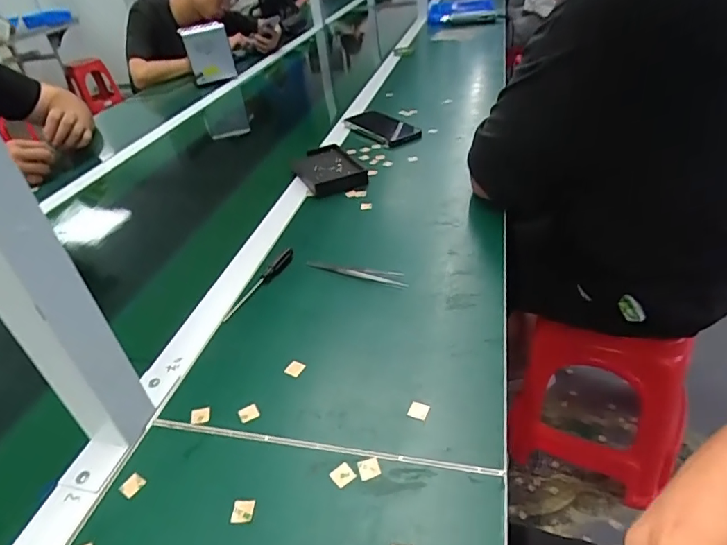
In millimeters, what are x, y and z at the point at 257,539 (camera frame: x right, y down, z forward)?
(-73, 184, 332)

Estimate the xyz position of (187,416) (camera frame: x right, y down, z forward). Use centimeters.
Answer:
(-15.3, 12.6, 42.2)

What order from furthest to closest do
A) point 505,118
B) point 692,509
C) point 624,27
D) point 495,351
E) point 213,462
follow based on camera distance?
point 505,118, point 624,27, point 495,351, point 213,462, point 692,509

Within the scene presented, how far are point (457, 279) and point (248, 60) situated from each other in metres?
1.300

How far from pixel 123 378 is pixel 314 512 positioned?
0.186 metres

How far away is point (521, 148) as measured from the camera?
0.630 meters

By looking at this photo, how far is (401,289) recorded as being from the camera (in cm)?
53.6

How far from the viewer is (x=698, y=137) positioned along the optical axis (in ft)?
2.048

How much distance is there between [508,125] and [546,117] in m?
0.045

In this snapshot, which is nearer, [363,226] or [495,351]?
[495,351]

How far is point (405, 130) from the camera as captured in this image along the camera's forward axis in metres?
0.904

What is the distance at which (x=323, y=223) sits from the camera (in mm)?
686

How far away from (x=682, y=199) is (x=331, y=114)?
1496mm

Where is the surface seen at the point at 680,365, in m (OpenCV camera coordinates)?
(0.564, 0.165, 0.859)

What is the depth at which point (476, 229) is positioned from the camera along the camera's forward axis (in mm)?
618

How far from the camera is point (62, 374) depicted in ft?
1.174

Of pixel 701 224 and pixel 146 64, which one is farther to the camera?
pixel 146 64

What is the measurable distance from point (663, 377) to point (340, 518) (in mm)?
792

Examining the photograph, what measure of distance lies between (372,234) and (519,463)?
29.58 inches

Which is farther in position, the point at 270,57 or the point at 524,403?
the point at 270,57

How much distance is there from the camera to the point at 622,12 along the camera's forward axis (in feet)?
1.676

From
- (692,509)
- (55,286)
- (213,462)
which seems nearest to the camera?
(692,509)

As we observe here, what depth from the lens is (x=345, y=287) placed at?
55.1 cm
